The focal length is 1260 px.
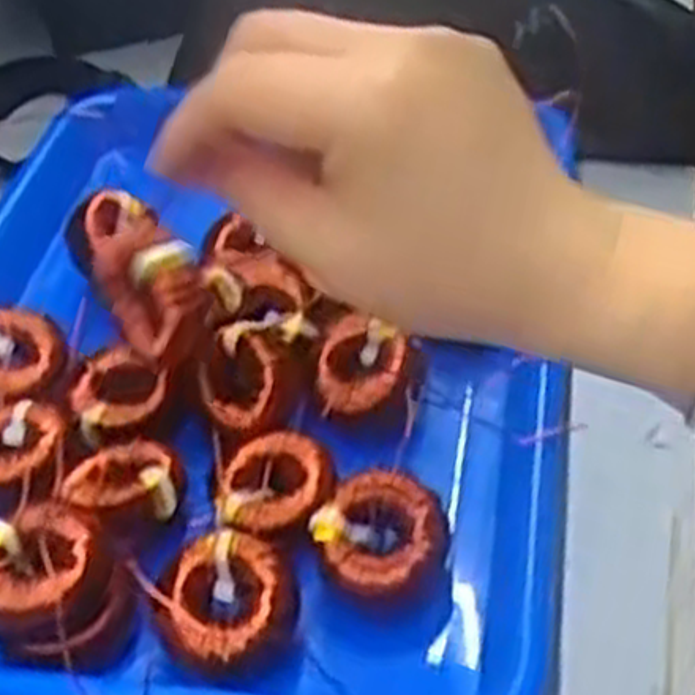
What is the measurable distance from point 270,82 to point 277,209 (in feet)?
0.121

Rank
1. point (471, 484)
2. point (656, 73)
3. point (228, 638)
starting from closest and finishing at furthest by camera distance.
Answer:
point (228, 638) < point (471, 484) < point (656, 73)

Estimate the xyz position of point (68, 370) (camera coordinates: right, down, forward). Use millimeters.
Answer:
(-108, 8, 490)

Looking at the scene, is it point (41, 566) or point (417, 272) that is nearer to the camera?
point (417, 272)

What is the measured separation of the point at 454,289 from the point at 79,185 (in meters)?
0.351

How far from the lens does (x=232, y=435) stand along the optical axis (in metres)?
0.453

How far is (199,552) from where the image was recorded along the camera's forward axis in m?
0.400

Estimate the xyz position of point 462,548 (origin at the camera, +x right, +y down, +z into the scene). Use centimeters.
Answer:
(3.8, 6.6, 42.8)

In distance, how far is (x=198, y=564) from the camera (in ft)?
1.307

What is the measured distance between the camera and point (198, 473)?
1.480ft

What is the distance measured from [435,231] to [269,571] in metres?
0.138

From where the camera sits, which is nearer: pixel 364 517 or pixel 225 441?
pixel 364 517

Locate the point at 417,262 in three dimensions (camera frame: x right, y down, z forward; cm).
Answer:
(1.7, -2.1, 30.9)

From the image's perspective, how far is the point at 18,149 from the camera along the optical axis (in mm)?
606

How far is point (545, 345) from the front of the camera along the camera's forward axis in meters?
0.318

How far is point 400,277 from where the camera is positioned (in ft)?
1.024

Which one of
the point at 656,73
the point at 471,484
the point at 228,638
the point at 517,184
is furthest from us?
the point at 656,73

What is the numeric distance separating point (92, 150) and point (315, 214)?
32.7 cm

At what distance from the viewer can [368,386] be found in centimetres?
45.1

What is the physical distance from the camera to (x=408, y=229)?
30.4cm

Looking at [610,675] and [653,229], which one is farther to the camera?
[610,675]

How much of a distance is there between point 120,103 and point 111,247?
0.750ft
